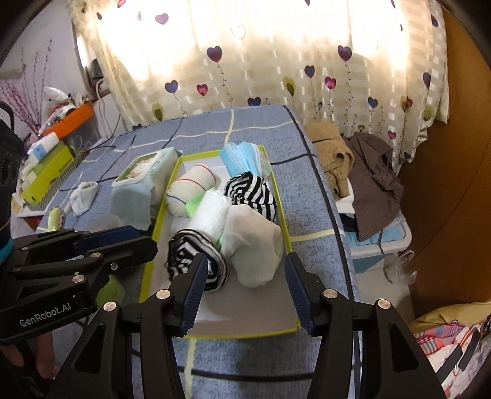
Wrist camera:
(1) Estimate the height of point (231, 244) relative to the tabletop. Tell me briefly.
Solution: It's 0.041 m up.
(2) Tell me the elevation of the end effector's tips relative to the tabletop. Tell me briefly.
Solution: The tips are 0.074 m up.
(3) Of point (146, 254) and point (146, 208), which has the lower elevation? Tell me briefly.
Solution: It's point (146, 208).
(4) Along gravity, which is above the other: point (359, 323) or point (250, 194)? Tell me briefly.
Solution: Point (359, 323) is higher.
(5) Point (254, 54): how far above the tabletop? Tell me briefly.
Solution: It's 0.176 m up.
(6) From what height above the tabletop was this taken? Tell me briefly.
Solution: It's 0.195 m up.
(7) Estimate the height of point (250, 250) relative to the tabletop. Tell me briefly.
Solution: Its height is 0.043 m.
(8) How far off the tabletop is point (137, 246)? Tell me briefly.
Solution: Its height is 0.102 m.
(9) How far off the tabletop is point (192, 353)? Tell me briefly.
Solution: Its height is 0.000 m.
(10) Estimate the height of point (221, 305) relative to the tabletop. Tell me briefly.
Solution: It's 0.000 m up.
